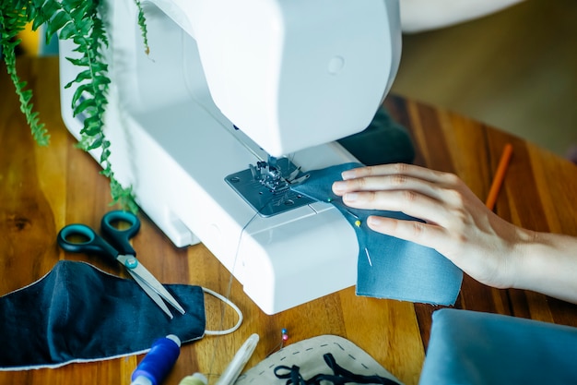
- What's the as-the-crow-flies distance from the face mask ear loop @ (231,306) to the orange pencil @ (499,176)?
- 1 foot.
- What's the depth to the face mask ear loop?
A. 2 feet B. 3 feet C. 6 feet D. 4 feet
- D
- How far off is the blue fabric piece under presser foot from whoever took this picture?
A. 4 feet B. 8 feet
- A
